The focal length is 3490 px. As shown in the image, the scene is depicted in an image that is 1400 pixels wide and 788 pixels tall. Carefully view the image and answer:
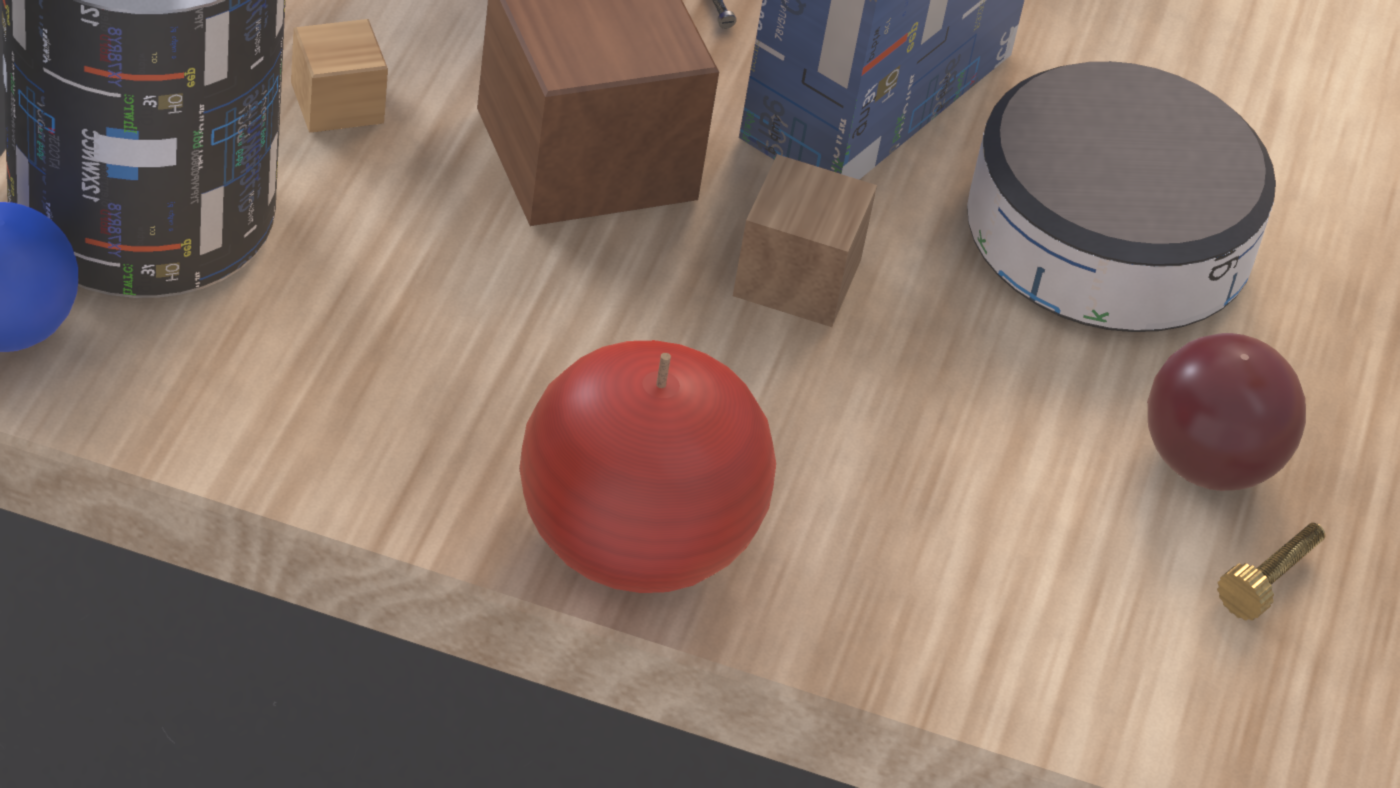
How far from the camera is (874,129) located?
101.5cm

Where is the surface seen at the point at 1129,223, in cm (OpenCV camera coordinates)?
(12.0, -4.8, 97.6)

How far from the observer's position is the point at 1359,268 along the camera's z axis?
3.369 feet

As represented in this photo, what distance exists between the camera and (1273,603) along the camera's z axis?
0.931 meters

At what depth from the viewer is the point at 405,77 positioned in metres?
1.034

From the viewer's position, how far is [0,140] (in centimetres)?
210.2

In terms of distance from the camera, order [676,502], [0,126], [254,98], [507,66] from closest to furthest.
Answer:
[676,502] → [254,98] → [507,66] → [0,126]

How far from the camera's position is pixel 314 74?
0.997 m

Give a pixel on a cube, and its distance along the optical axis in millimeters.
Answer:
(596, 104), 969 millimeters

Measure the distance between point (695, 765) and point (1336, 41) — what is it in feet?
2.705

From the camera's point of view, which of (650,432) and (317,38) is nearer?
(650,432)

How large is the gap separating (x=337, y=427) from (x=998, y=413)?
0.183m

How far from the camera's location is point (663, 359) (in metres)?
0.867

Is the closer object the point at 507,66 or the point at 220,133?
the point at 220,133

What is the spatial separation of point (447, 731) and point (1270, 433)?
0.962 meters

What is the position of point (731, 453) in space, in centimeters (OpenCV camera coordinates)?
(0.8, 1.5, 87.2)

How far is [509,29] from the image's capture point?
98.2 cm

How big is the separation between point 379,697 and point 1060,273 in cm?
92.4
